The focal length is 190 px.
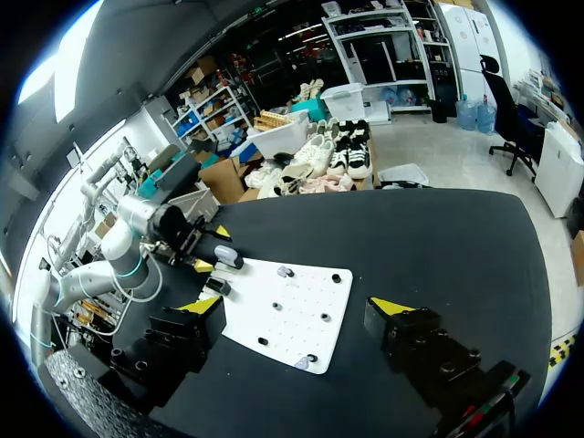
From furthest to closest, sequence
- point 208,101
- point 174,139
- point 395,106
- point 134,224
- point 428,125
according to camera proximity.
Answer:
1. point 174,139
2. point 208,101
3. point 395,106
4. point 428,125
5. point 134,224

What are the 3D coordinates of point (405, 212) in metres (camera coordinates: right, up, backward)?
(0.200, 0.031, -0.311)

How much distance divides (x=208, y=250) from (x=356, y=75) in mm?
3018

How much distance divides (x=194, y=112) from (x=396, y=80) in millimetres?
3836

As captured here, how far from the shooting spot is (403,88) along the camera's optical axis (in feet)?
6.217

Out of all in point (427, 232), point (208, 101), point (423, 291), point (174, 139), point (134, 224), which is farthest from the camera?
point (174, 139)

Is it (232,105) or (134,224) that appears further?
(232,105)

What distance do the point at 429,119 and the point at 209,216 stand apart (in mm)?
2955

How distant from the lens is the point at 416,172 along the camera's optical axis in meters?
1.359

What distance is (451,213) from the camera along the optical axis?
0.264m

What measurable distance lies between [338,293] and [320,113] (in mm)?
1362

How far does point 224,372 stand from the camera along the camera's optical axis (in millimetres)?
238

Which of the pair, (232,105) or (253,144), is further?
(232,105)

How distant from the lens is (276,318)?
27.1 cm

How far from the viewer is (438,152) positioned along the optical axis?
1441 mm

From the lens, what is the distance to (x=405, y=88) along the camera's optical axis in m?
1.882

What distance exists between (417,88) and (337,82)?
1.401 meters

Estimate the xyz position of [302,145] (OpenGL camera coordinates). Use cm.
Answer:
(4.2, 54.8, -117.9)

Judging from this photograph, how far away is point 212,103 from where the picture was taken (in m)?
2.896

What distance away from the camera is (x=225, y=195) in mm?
1664

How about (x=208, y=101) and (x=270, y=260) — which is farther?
(x=208, y=101)

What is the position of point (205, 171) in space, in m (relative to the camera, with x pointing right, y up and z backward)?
(-0.851, 0.548, -1.619)

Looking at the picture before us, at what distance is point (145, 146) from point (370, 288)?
528.9 cm
